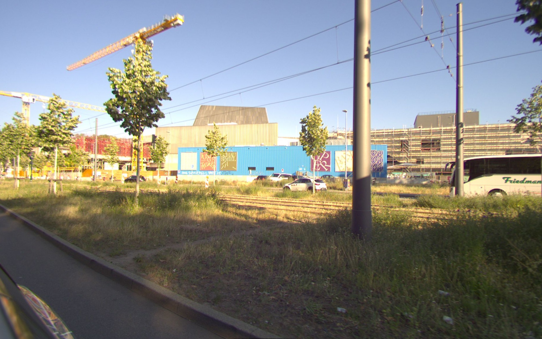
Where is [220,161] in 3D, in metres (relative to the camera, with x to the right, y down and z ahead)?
(-11.02, -1.63, 67.52)

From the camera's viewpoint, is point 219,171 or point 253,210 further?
point 219,171

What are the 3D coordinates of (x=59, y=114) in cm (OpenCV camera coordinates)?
(-1227, -309, 1666)

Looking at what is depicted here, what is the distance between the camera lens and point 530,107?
41.4 ft

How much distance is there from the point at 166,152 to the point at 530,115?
99.2 ft

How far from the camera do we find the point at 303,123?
773 inches

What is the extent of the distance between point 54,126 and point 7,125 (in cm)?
1123

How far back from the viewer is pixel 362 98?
5.27 meters

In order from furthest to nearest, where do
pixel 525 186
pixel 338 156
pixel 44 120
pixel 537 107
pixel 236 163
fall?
pixel 236 163 > pixel 338 156 > pixel 525 186 > pixel 44 120 > pixel 537 107

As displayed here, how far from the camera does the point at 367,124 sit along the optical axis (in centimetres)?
530

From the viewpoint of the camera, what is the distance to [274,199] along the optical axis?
1718 cm

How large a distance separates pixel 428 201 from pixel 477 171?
3.82 m

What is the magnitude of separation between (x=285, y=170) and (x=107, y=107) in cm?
5469

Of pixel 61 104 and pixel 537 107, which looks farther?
pixel 61 104

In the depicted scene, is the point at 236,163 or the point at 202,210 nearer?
the point at 202,210

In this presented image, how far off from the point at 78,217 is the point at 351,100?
8.61 metres

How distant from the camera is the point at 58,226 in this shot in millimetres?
7552

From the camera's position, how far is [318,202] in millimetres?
15726

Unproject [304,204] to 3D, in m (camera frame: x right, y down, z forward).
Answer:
(1.83, 1.71, 13.63)

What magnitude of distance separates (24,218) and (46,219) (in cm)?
98

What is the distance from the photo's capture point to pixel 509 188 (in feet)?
60.6

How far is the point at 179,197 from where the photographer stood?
10856mm

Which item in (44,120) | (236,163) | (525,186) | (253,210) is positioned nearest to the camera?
(253,210)
